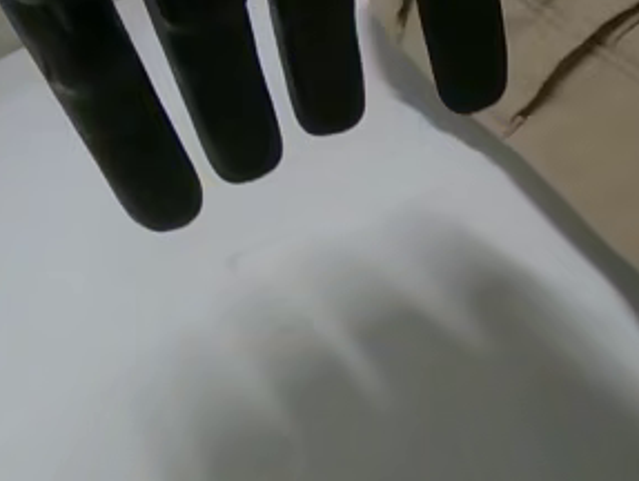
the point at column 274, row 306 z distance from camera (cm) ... 46.2
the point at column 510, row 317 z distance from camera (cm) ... 40.7
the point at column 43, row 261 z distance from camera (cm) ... 54.3
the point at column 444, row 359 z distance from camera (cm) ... 40.5
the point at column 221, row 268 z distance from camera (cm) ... 49.4
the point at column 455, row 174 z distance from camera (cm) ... 48.4
